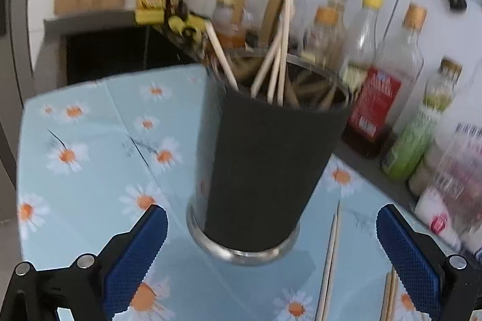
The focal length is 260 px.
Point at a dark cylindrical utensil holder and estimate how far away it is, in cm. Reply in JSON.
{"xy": [263, 157], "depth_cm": 15.7}
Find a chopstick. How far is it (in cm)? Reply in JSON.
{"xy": [326, 284], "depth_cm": 21.5}
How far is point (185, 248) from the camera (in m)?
0.215
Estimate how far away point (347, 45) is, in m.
0.376
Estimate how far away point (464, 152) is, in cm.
26.2
